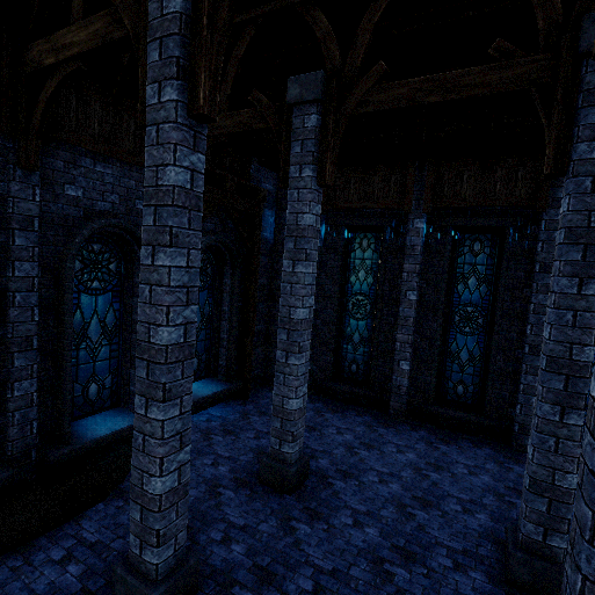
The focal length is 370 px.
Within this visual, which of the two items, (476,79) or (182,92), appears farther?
(476,79)

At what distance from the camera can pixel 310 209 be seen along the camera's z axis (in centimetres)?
638

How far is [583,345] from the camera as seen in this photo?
15.4 feet

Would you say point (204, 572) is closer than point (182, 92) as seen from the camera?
No

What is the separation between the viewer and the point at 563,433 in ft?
15.8

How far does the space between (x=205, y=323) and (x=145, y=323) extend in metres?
6.57

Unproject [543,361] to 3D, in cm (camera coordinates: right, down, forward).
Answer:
(319, 84, 496)

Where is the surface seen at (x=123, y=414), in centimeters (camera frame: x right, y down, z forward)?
(-376, 253, 783)

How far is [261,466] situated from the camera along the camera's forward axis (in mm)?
6841

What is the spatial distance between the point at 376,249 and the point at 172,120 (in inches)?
329

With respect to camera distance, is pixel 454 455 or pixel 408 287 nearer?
pixel 454 455

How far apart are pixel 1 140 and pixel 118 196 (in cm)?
203

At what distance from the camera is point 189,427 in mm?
4209

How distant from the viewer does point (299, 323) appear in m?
6.50

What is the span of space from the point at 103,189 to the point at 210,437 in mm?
5782

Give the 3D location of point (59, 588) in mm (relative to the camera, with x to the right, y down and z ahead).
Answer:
(-2892, 3536, 4358)

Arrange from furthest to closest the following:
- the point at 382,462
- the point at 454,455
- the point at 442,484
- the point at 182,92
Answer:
the point at 454,455 > the point at 382,462 > the point at 442,484 > the point at 182,92

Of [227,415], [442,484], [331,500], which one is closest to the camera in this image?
[331,500]

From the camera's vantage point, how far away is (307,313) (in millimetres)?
6643

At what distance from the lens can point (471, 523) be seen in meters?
6.33

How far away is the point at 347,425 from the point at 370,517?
370 cm

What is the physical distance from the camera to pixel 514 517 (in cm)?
660

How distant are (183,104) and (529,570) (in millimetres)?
7009
